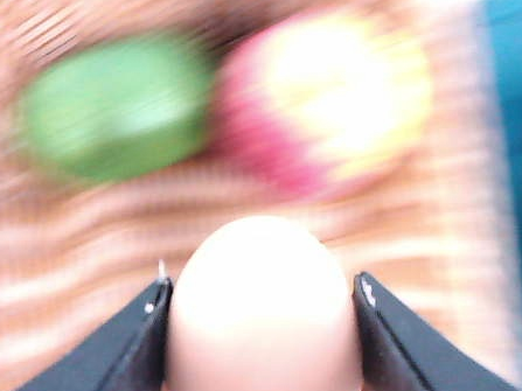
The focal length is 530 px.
- What's the distance from my viewpoint to the egg at (264, 353)? Spell it out.
- ninety-nine millimetres
- Camera-to-green fruit at (116, 112) range? Spell it out.
- one hundred ninety-seven millimetres
- Can I get the width of the green fruit at (116, 112)? Spell it out.
- seventy-two millimetres
